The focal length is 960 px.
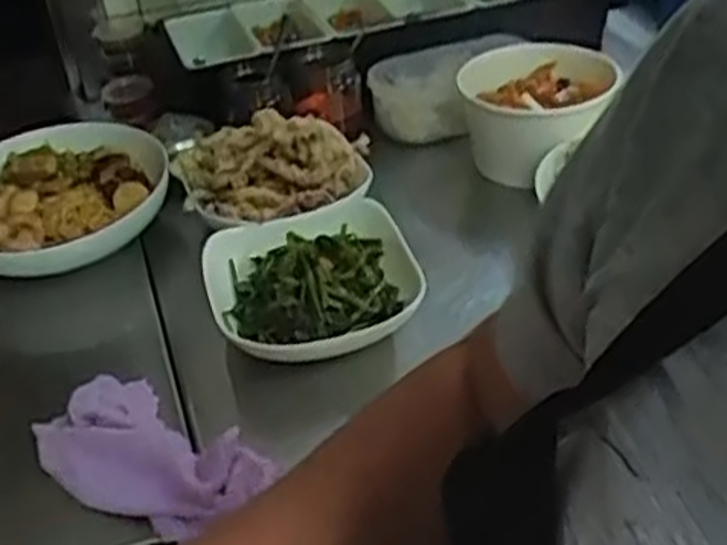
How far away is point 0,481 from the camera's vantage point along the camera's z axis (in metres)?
0.77

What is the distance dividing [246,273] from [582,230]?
0.47 meters

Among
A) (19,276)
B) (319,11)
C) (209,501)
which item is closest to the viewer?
(209,501)

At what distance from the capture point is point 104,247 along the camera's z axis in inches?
30.14

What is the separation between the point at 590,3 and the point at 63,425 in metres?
0.65

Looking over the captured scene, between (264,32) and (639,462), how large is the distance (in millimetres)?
823

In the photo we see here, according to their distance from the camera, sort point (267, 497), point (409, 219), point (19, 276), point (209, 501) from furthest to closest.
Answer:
point (409, 219) → point (19, 276) → point (209, 501) → point (267, 497)

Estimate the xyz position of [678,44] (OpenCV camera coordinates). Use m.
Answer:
(0.085, -0.062, 0.264)

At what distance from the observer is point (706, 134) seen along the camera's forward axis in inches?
9.85

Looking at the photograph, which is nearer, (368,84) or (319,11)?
(368,84)

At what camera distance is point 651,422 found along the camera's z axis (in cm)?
23.8

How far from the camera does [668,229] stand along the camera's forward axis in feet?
0.83

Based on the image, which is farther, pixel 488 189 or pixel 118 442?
pixel 488 189

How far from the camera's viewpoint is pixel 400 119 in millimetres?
906

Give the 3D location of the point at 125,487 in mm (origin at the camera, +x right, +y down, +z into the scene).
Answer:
(-144, 131, 575)

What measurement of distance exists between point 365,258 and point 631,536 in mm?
499

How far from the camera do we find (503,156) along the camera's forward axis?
2.663 ft

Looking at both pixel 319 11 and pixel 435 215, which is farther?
pixel 319 11

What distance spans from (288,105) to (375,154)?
0.09 meters

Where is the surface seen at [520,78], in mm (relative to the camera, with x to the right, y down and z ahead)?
(140, -174, 865)

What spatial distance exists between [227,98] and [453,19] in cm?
23.4

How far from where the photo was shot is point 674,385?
235mm

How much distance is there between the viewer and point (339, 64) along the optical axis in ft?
2.93
